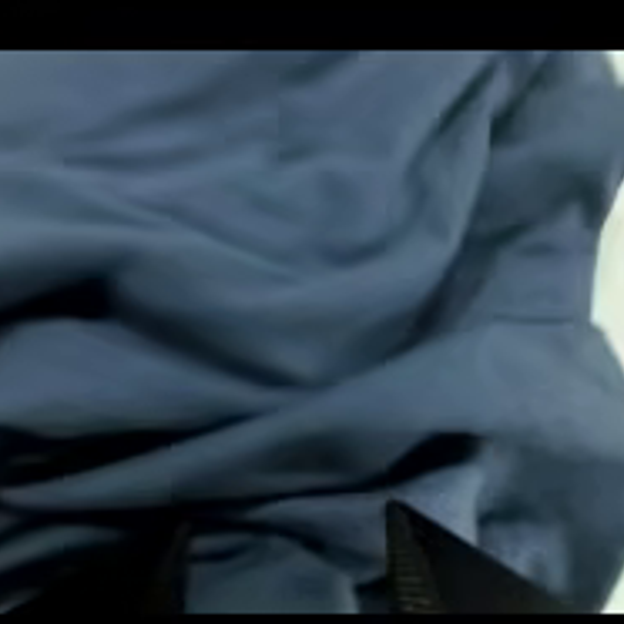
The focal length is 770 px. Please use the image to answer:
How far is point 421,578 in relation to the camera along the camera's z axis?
160mm

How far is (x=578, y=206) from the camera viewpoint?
0.25 metres

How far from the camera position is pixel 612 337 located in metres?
0.26

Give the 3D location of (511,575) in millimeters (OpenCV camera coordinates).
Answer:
(38, 51, 146)

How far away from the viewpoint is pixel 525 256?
24.4 cm

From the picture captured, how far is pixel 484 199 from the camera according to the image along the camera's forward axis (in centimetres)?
24.4

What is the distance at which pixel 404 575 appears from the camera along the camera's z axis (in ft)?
0.57

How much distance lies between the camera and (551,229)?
0.25 m

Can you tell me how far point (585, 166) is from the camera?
0.25m

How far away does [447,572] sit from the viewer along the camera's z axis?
148mm

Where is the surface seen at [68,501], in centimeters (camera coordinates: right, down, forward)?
(-6.0, 4.7, 18.6)

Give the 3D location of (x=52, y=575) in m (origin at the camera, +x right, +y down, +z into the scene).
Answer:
(-0.066, 0.066, 0.187)

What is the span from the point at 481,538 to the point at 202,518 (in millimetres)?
81
